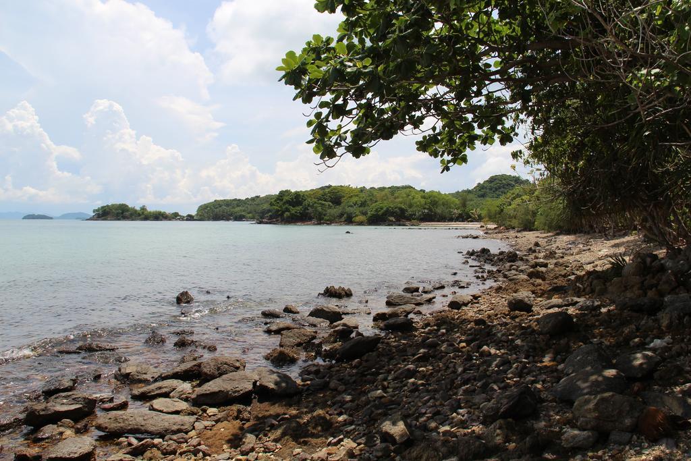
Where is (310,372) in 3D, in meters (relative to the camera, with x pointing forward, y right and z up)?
(9.05, -0.74, -2.98)

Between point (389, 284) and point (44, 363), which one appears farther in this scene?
point (389, 284)

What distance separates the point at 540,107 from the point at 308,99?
21.4ft

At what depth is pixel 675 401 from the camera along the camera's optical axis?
435cm

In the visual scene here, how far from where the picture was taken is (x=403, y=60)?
6.31m

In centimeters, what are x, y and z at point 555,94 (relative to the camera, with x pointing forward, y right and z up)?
(1088, 530, 342)

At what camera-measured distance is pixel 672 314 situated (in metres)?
6.45

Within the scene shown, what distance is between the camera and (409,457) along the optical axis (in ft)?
16.1

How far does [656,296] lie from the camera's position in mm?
8156

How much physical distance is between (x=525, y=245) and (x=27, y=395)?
42.0 meters

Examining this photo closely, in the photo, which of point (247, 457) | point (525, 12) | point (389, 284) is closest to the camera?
point (247, 457)

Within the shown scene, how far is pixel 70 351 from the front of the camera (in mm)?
11539

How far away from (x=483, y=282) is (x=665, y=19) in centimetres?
1626

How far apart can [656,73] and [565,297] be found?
21.6ft

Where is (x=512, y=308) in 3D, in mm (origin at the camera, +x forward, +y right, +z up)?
(10859, 4199, -1968)

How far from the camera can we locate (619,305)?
25.9ft

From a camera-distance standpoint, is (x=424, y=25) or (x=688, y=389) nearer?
(x=688, y=389)

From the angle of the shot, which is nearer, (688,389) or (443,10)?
(688,389)

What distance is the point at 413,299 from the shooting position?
17109 mm

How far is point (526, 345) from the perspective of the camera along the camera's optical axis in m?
7.51

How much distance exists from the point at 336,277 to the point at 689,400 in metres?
22.5

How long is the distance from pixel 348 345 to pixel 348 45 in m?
6.24

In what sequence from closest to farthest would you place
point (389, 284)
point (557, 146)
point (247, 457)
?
point (247, 457), point (557, 146), point (389, 284)
